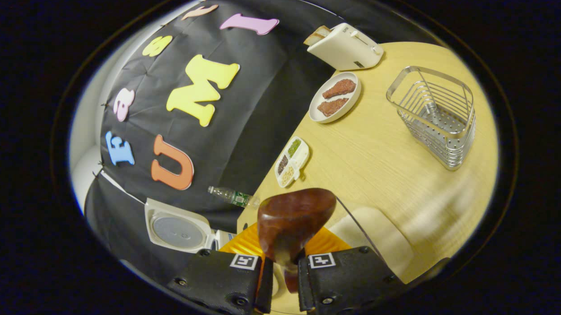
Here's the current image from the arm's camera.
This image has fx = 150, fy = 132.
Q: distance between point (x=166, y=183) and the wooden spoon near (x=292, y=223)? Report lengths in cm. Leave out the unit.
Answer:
83.2
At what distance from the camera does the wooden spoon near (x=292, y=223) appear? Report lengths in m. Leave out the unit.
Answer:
0.055
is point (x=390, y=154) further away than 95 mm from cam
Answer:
yep
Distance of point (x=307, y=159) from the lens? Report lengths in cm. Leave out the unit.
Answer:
39.6
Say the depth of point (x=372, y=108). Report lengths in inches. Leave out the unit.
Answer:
10.0
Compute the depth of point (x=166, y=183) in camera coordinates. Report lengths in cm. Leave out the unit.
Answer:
59.3
